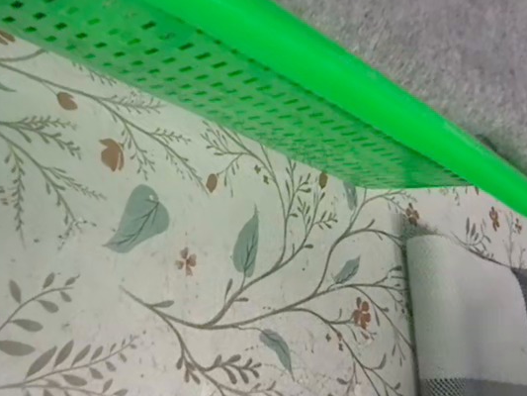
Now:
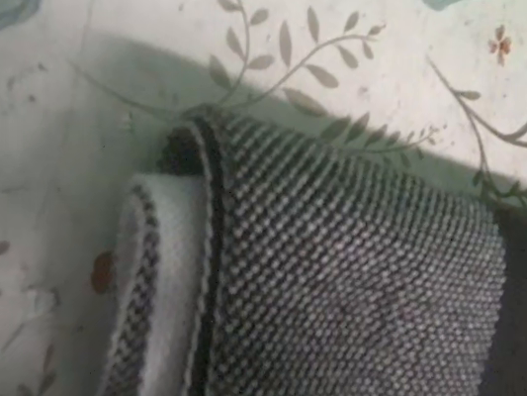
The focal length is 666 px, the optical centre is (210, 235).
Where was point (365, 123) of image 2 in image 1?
[70, 348]
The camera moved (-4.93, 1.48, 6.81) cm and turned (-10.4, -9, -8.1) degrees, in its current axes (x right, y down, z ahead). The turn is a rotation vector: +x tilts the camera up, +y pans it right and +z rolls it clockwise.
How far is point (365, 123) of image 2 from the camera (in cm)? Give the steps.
Match in image 1: (70, 348)
Lens distortion: small, but non-square pixels can throw off triangulation
Depth ≈ 15.7 cm
